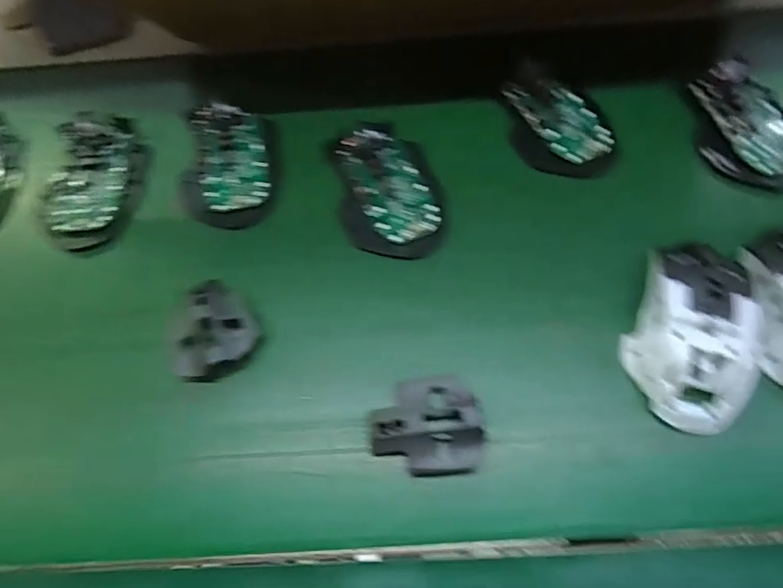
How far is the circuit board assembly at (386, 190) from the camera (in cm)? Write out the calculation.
Edges: (386, 122), (386, 256)
True size ≈ 9.6 cm
Size in pixels = 256 − 122 = 134 px
Focal length ≈ 500 px
Depth = focal length × true size ÷ size in pixels = 500 × 9.6 ÷ 134 = 35.8 cm
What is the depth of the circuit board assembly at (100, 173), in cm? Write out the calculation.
Edges: (90, 111), (90, 251)
True size ≈ 10.5 cm
Size in pixels = 251 − 111 = 140 px
Depth = focal length × true size ÷ size in pixels = 500 × 10.5 ÷ 140 = 37.5 cm
